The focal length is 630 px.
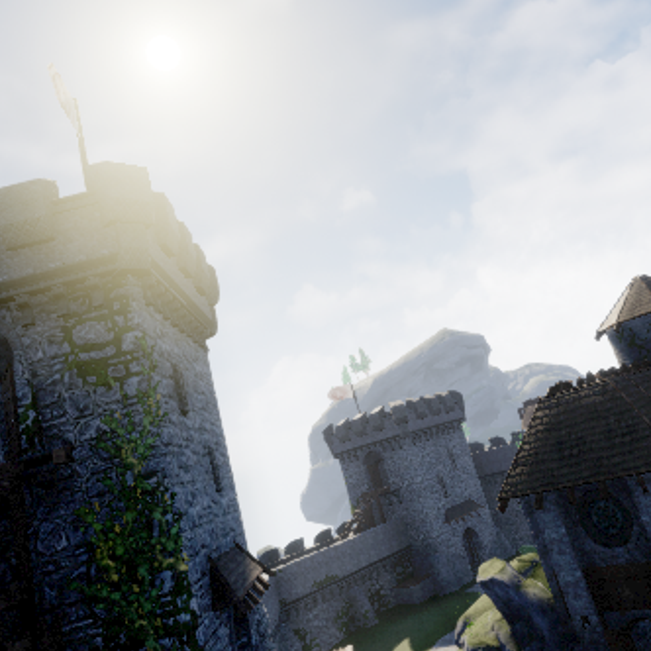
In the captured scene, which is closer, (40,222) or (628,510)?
(40,222)

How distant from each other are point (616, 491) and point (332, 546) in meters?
37.4

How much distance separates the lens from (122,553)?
53.9ft

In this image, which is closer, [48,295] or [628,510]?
[48,295]

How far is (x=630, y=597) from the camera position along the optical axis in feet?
74.3

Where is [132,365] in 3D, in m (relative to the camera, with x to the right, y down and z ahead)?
(-5.31, 1.03, 17.53)

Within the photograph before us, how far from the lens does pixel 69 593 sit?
1641 cm

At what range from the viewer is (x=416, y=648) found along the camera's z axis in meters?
46.1

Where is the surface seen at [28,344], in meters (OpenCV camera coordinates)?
(-8.28, 0.45, 17.73)

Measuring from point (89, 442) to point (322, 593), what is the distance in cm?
4202

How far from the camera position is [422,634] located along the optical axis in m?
48.5

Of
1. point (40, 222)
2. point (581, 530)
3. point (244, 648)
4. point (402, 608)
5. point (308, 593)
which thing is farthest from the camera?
point (402, 608)

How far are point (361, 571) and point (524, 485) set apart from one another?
3659 cm

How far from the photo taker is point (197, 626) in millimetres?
16437

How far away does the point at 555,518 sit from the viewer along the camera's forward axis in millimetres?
24005

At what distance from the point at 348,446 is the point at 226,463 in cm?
4303

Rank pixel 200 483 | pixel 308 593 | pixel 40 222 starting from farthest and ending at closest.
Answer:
pixel 308 593 > pixel 200 483 > pixel 40 222

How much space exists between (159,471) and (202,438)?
17.2 ft

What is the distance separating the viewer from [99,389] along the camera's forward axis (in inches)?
686

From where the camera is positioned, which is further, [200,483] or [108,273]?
[200,483]

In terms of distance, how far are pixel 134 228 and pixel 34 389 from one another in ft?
16.9

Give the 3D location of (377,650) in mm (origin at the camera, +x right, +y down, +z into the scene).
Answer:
(3874, 23740, 49268)

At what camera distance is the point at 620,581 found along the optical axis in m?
22.8
